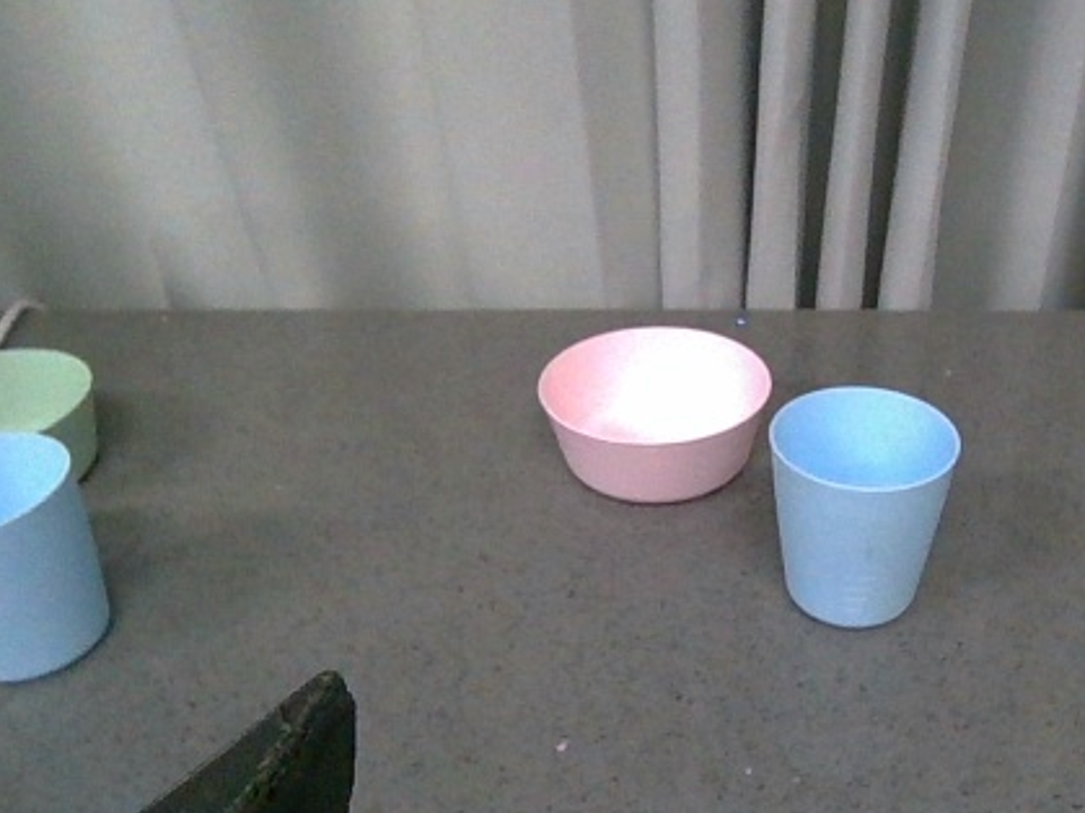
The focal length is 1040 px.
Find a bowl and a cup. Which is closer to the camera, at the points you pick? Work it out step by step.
Bowl: at (653, 407), depth ≈ 59.2 cm
Cup: at (861, 454), depth ≈ 46.0 cm
Compare the depths: 46.0 < 59.2
Closer: cup
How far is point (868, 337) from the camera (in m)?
0.69
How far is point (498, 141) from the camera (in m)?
0.66
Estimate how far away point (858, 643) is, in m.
0.44
